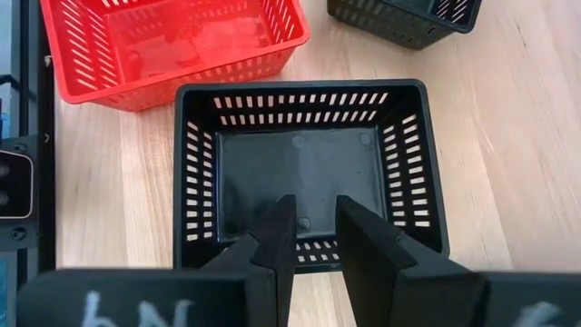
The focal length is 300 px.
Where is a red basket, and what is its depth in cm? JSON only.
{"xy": [136, 48], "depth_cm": 23.8}
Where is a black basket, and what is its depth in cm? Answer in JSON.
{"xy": [318, 141], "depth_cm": 23.2}
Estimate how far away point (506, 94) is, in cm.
25.1
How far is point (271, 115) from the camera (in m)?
0.224
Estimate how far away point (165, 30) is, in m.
0.243
